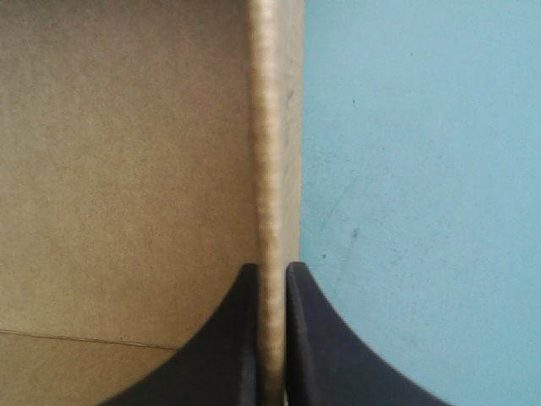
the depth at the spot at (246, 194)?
16.4 cm.
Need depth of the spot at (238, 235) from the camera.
16.8 cm.
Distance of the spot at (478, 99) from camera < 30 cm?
No.
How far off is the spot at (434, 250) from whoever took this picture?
39.9 cm.
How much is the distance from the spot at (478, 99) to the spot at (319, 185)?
19.2 cm.
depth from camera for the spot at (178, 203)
16.7 cm.
